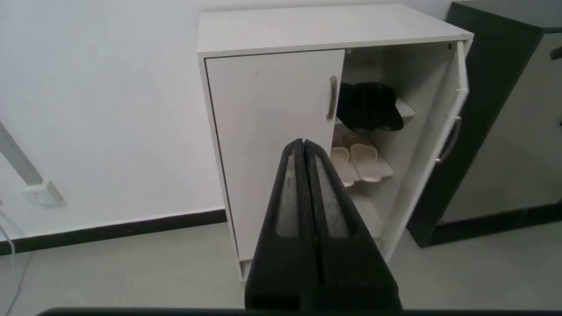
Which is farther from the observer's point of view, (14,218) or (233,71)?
(14,218)

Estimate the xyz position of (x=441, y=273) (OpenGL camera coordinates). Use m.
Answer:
(0.487, -0.336, -0.862)

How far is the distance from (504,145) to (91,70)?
0.939m

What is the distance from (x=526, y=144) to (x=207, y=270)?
90.3 cm

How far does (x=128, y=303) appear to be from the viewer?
76.6cm

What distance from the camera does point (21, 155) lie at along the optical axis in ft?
2.235

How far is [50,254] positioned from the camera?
875mm

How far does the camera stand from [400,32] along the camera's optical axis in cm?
46.1

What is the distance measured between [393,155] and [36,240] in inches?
41.83

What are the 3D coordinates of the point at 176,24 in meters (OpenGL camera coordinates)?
(-0.209, 0.279, -0.577)

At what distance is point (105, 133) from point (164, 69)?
22.6 centimetres

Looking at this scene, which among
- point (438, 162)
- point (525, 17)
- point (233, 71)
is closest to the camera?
point (233, 71)

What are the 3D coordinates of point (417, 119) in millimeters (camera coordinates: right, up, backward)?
(295, 91, -615)

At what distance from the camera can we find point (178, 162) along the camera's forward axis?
0.788 meters

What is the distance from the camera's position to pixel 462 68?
48.2 centimetres

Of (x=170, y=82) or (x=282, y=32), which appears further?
(x=170, y=82)

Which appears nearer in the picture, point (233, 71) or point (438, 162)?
point (233, 71)

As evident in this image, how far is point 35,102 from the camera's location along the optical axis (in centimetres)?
61.7

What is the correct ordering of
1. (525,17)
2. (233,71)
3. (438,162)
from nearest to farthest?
1. (233,71)
2. (525,17)
3. (438,162)

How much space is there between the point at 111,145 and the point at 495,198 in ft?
3.501

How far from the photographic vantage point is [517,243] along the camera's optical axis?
3.113 feet

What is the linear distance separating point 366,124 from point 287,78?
0.688 feet

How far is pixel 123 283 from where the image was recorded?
813mm
